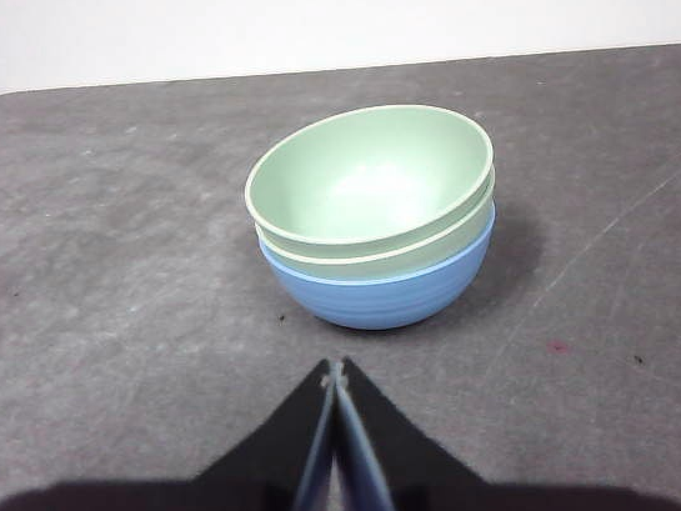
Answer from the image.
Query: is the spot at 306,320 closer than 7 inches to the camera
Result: nope
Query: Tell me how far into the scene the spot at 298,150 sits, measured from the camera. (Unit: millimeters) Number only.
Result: 356
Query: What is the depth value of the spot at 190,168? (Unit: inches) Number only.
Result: 22.7
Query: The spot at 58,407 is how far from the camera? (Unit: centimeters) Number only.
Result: 31.2
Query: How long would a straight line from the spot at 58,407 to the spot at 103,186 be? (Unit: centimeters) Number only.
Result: 31.2
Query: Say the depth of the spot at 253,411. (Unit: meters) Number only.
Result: 0.289
